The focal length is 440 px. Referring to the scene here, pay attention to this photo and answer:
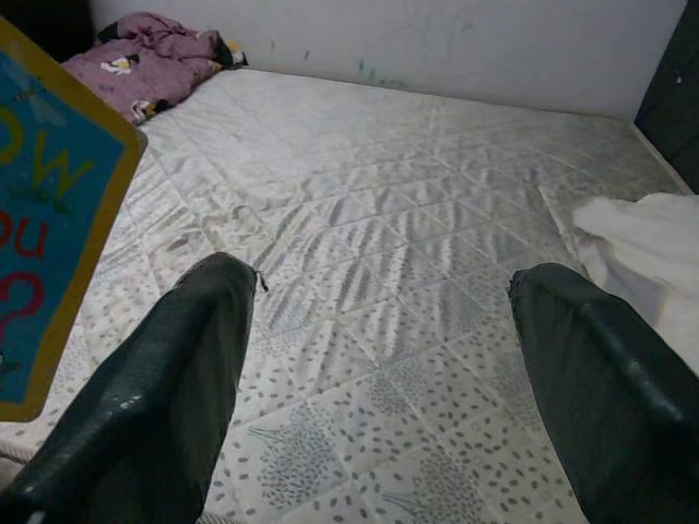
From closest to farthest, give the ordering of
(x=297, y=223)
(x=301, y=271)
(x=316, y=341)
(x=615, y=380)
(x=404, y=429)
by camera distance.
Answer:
(x=615, y=380)
(x=404, y=429)
(x=316, y=341)
(x=301, y=271)
(x=297, y=223)

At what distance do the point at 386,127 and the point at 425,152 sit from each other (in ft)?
0.553

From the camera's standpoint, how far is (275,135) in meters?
1.058

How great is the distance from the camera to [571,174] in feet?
3.274

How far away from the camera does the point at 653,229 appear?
591mm

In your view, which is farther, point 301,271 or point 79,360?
point 301,271

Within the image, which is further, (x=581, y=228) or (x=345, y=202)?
(x=345, y=202)

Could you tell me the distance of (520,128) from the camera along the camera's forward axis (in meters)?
1.210

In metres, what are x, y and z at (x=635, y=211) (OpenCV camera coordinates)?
(0.418, -0.069, 0.650)

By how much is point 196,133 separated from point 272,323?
2.179ft

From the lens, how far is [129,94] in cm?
115.1

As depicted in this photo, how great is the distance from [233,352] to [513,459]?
445 millimetres

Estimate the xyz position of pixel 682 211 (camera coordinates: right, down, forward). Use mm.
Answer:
(455, -65, 608)

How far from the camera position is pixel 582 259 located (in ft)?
2.273

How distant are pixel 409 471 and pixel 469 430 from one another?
0.270ft

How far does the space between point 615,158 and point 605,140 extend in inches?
4.86

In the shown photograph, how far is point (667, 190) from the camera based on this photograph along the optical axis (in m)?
0.959

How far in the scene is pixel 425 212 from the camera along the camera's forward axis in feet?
2.676

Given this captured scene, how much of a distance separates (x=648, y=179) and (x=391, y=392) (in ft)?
2.844

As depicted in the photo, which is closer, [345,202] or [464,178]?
[345,202]

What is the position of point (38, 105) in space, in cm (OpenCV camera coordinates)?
(-16.0, -7.9, 22.8)

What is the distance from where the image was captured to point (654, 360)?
62 mm

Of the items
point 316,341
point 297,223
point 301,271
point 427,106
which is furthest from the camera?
point 427,106
